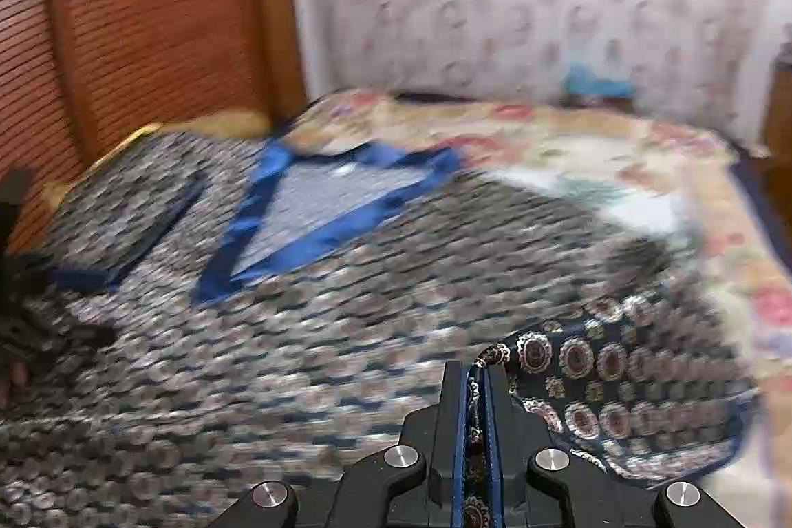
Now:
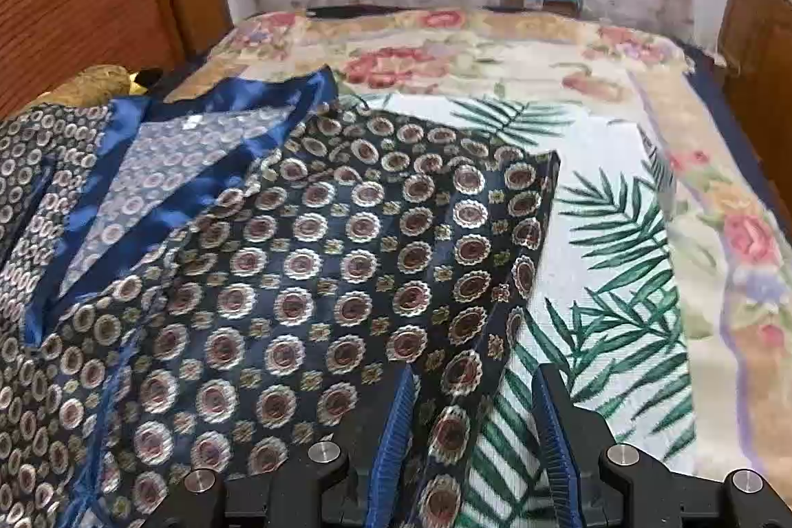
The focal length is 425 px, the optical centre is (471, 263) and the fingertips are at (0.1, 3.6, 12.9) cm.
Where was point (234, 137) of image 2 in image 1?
[382, 186]
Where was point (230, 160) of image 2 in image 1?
[383, 202]
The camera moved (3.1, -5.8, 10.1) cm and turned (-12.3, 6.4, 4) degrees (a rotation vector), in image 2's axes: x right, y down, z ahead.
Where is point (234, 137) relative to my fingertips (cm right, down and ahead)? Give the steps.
In image 1: (382, 186)
Lens distortion: too large to triangulate
Depth by eye ~ 24.2 cm
Right of the camera ~ -15.8 cm
Down from the camera ~ -8.4 cm
From the fingertips = (right, down, depth) - fingertips = (-15.8, -8.4, 24.2) - (0.1, 3.6, 12.9) = (-15.9, -12.0, 11.3) cm
Would closing now pinch that exact spot? no
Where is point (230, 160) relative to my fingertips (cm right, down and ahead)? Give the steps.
In image 1: (383, 202)
Lens distortion: too large to triangulate
Depth by eye ~ 22.1 cm
Right of the camera ~ -14.6 cm
Down from the camera ~ -6.2 cm
From the fingertips = (right, down, depth) - fingertips = (-14.6, -6.2, 22.1) - (0.1, 3.6, 12.9) = (-14.7, -9.8, 9.2) cm
Would closing now pinch that exact spot? no
